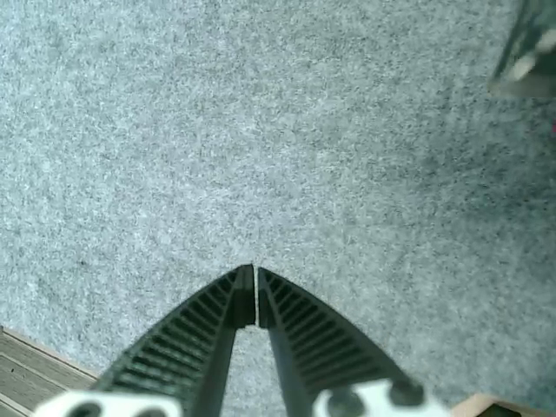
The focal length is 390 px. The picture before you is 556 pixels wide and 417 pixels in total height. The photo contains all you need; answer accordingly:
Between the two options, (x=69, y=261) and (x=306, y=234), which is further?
(x=69, y=261)

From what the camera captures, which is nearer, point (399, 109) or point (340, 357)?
point (340, 357)

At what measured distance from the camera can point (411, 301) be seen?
0.22 metres

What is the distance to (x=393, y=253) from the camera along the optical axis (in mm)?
220

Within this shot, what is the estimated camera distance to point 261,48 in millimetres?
240

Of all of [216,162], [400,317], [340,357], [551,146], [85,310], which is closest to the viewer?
[340,357]

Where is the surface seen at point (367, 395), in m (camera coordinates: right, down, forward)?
(0.017, 0.034, 0.072)

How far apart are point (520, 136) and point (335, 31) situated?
0.372ft

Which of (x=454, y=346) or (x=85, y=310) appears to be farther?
(x=85, y=310)

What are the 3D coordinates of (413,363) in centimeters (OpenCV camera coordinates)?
(7.6, 8.5, 21.8)

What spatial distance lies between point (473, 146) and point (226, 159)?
14.3 cm

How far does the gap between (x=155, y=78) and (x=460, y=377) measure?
0.26 m

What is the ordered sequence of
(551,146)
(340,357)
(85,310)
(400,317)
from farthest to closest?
(85,310), (400,317), (551,146), (340,357)

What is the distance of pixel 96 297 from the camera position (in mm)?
291

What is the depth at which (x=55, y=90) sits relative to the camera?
0.30m

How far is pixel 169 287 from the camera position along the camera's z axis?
27.0 cm

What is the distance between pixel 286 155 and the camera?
0.781ft

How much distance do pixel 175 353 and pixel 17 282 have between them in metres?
0.29

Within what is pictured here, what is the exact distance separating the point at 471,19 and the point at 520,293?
0.14 metres

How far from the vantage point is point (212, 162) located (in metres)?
0.26

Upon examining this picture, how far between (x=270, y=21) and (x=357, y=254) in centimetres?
14.9

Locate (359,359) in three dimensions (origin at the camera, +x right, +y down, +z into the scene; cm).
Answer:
(1.8, 3.3, 8.7)

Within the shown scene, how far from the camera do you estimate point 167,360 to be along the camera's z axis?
0.292 ft
